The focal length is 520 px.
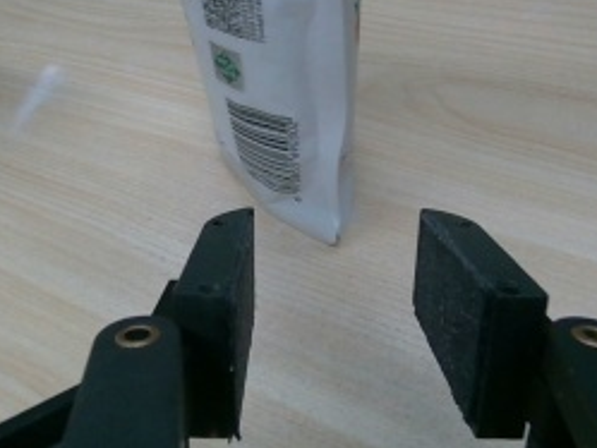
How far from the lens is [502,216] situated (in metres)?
0.177

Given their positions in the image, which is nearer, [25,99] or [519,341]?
[519,341]

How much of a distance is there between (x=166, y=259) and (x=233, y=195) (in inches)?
1.40

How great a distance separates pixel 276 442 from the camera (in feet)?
0.458

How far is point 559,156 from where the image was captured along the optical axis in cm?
19.1

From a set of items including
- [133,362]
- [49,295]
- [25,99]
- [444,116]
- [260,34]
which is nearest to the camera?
[133,362]

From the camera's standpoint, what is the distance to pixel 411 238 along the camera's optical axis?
17.6 centimetres

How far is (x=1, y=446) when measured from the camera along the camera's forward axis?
0.199 ft

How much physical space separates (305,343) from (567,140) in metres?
0.126

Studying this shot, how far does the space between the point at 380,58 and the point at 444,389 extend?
0.517 feet

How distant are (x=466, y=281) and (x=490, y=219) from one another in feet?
0.350

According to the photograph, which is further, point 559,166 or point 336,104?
point 559,166

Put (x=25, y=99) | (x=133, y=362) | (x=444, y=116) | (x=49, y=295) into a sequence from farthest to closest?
(x=25, y=99) > (x=444, y=116) > (x=49, y=295) > (x=133, y=362)

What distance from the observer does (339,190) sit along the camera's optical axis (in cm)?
16.3

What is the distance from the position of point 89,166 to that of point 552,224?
0.586 feet

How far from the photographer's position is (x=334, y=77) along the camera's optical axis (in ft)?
0.457

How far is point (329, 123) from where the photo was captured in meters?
0.150

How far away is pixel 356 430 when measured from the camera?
13.9 cm

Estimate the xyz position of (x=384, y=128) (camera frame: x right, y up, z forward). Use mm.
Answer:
(35, 39, 211)

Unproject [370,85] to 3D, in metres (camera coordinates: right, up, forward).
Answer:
(0.032, 0.062, 0.230)

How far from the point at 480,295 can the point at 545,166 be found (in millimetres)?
135

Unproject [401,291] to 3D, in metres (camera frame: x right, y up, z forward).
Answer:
(0.032, -0.021, 0.164)

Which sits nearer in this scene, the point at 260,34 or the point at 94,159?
the point at 260,34
